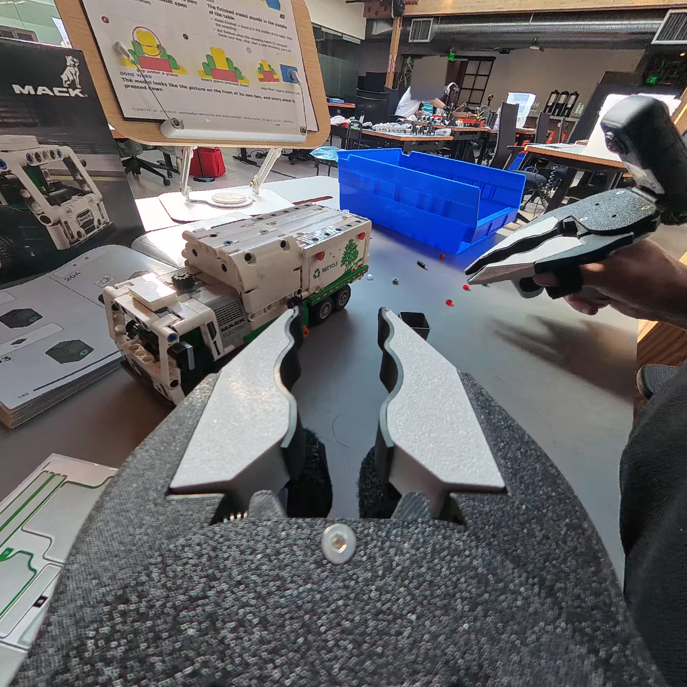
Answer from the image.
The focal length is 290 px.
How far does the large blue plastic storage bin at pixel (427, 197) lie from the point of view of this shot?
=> 17.9 in
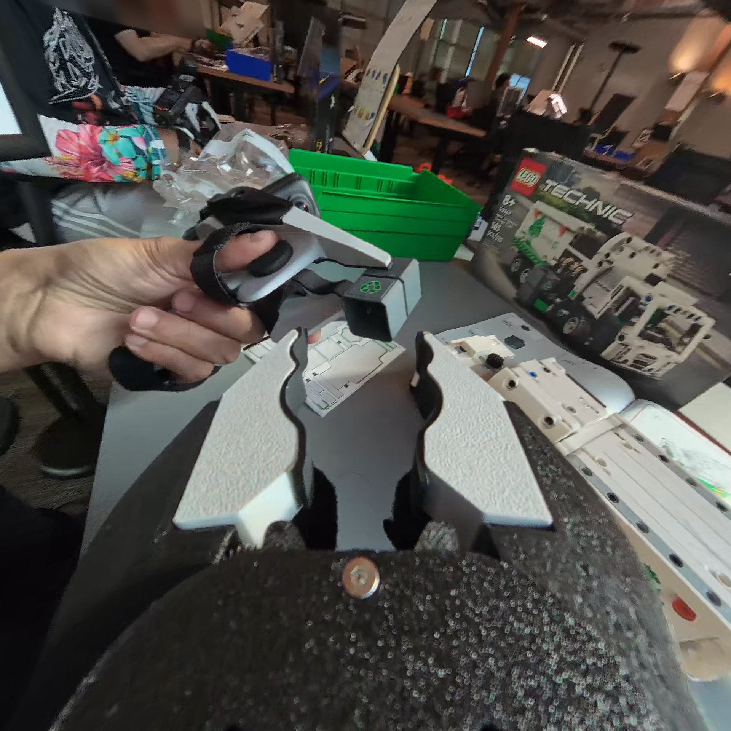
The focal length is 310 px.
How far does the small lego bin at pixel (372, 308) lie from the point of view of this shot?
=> 5.3 in
